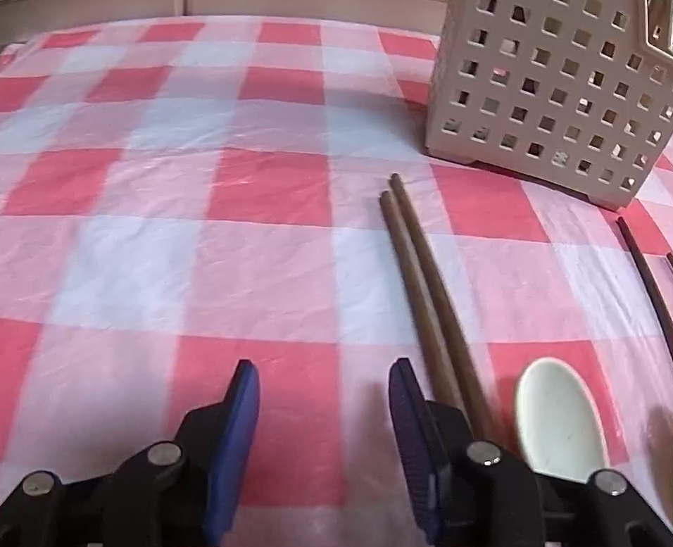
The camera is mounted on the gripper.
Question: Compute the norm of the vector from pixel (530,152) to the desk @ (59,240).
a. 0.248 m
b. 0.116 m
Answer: a. 0.248 m

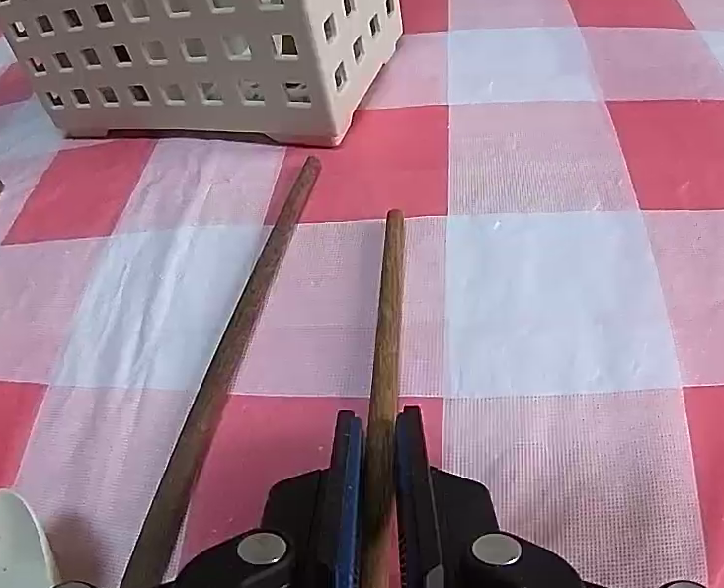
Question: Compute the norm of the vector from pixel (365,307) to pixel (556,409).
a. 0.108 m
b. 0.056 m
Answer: b. 0.056 m

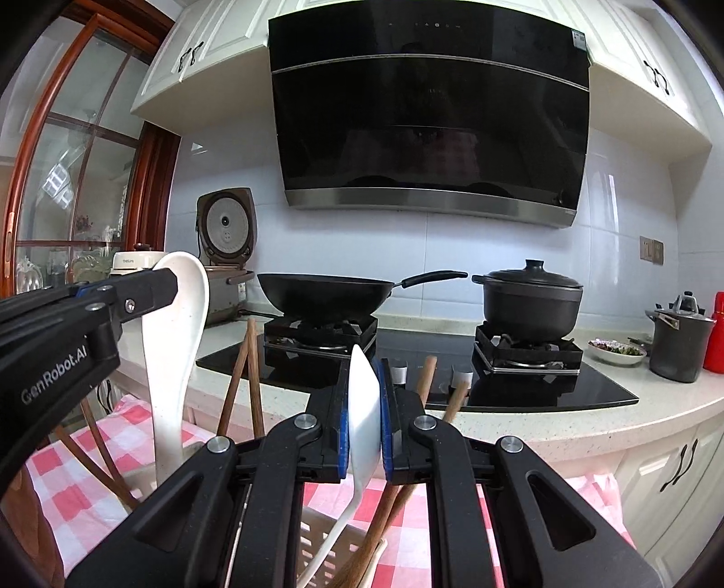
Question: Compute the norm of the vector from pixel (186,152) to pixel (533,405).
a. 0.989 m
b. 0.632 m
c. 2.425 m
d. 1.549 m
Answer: d. 1.549 m

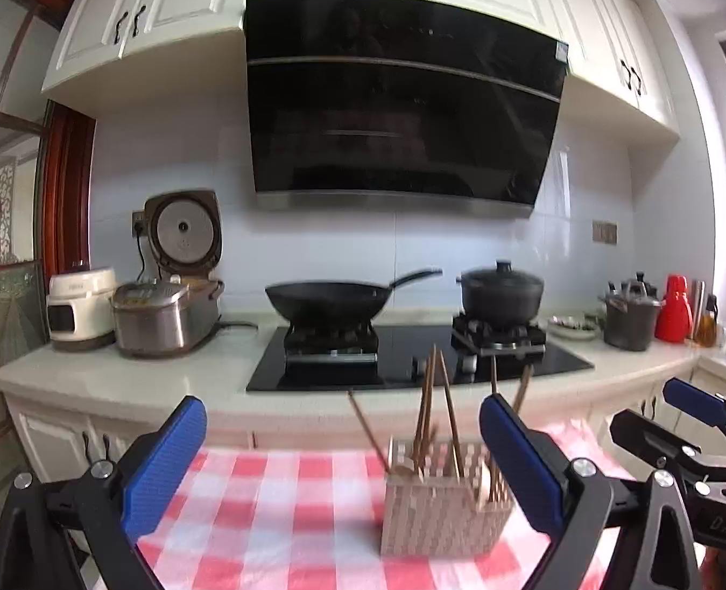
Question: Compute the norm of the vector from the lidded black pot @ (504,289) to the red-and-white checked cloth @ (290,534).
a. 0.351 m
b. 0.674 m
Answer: b. 0.674 m

